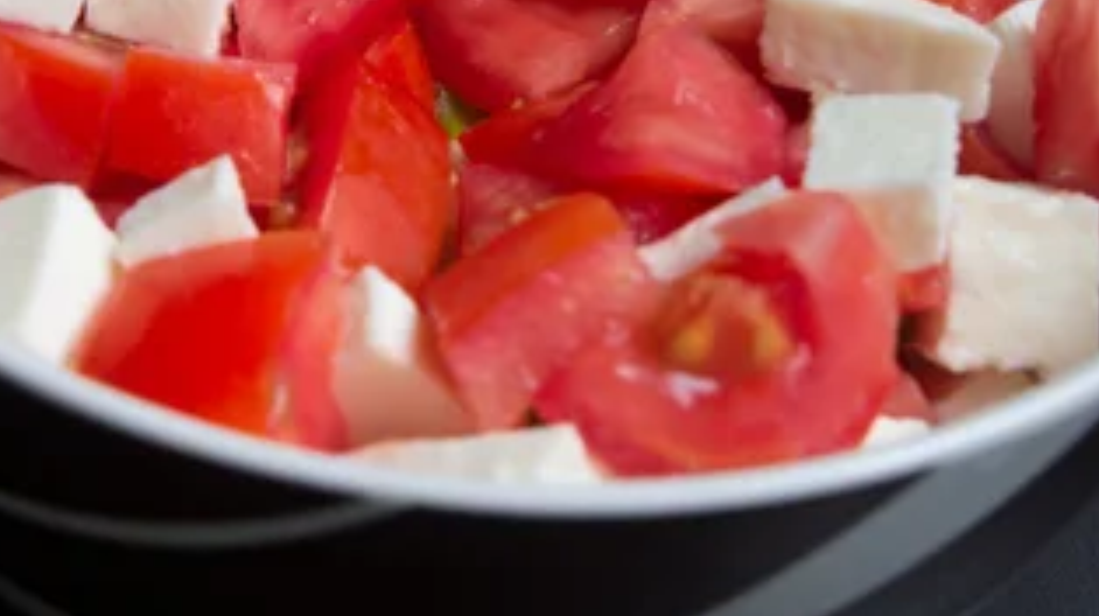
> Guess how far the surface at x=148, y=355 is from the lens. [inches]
14.5 in
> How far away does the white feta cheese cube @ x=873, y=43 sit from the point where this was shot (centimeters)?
39.5 cm
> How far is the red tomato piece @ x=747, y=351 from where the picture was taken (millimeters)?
363 mm
